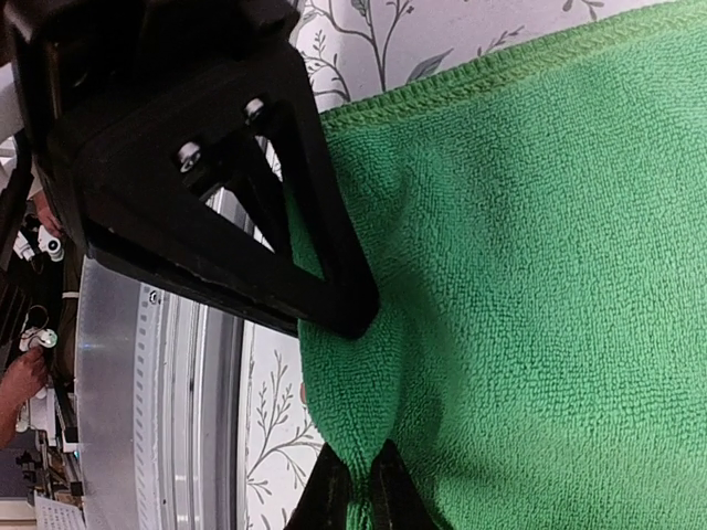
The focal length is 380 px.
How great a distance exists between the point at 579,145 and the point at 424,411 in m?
0.078

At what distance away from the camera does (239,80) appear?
0.255 ft

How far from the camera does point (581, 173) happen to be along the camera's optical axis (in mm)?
78

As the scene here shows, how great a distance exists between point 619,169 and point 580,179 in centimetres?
1.0

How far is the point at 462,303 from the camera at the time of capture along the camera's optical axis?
9.2 cm

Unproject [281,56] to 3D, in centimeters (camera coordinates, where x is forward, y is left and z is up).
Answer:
(8.7, 1.9, 5.3)

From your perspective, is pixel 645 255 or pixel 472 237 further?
pixel 472 237

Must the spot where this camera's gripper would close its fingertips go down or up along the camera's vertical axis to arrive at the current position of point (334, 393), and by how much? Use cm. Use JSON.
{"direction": "up", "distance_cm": 1.9}

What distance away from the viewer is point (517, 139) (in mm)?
90

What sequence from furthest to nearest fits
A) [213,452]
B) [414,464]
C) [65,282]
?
[65,282] > [213,452] > [414,464]

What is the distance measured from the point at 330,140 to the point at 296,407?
0.100 m

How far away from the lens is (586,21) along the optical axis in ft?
0.280

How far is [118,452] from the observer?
29.4 cm

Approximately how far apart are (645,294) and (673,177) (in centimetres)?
2.9

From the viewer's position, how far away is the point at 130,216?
0.211ft

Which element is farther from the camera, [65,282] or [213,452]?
[65,282]

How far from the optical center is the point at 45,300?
70.5cm

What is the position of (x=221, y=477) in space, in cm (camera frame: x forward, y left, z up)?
(19.0, 8.0, -12.8)

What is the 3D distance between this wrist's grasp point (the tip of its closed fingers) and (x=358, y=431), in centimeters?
1.4

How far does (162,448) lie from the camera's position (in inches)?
8.61

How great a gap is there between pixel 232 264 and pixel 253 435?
0.110 metres

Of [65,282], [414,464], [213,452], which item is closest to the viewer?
[414,464]

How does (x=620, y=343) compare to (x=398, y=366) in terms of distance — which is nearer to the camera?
(x=620, y=343)

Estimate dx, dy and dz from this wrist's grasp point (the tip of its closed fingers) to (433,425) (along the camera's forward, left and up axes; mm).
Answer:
(-3, -19, 10)

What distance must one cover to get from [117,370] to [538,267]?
0.374 metres

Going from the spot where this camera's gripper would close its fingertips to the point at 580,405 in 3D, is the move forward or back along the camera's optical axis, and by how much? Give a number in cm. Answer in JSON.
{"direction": "back", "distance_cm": 2.4}

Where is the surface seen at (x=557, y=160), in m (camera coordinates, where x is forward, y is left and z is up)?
(0.082, -0.050, 0.025)
